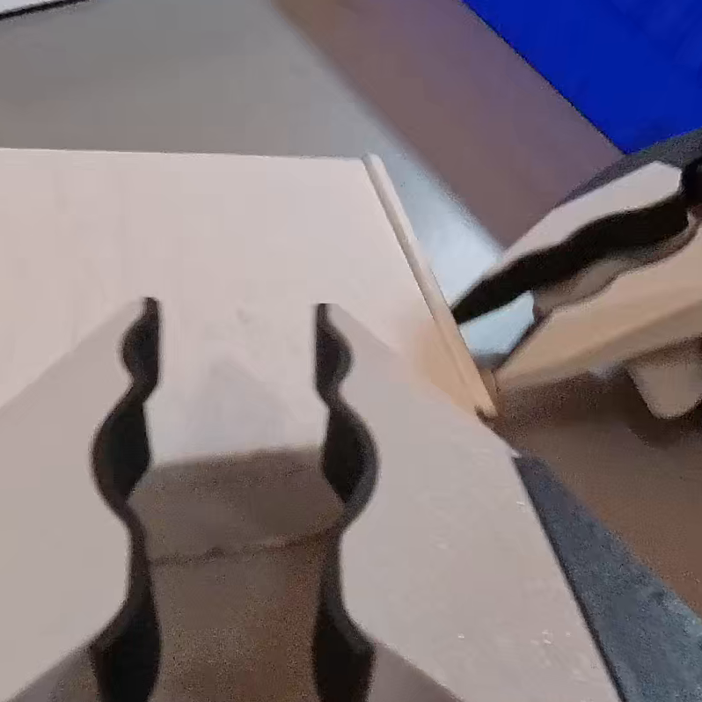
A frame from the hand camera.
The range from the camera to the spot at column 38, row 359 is 16 cm.
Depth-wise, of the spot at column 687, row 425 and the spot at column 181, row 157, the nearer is the spot at column 181, row 157.
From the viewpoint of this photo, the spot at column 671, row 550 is 28 cm away.
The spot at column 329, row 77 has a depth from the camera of 36 cm.
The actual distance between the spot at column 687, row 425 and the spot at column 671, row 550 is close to 6 cm.
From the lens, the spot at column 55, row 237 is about 18 cm away.
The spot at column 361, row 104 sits 36 cm from the camera.
